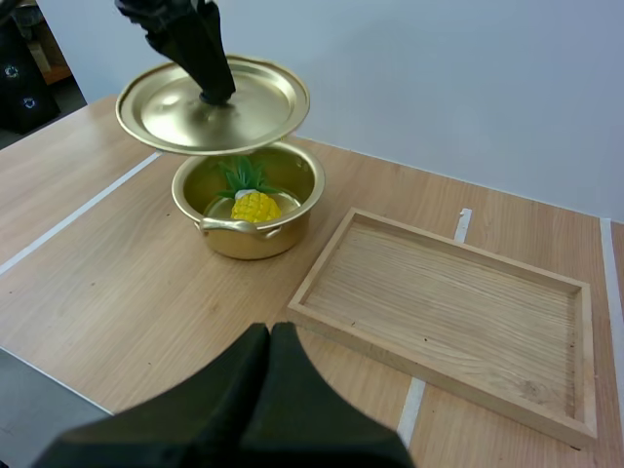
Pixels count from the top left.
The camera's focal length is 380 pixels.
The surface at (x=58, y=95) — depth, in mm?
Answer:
Roughly 2378 mm.
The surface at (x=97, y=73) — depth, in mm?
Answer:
Roughly 720 mm.
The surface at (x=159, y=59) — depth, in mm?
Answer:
Roughly 633 mm.
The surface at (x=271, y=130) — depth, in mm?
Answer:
Roughly 332 mm.
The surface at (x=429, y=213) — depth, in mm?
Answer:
Roughly 489 mm.
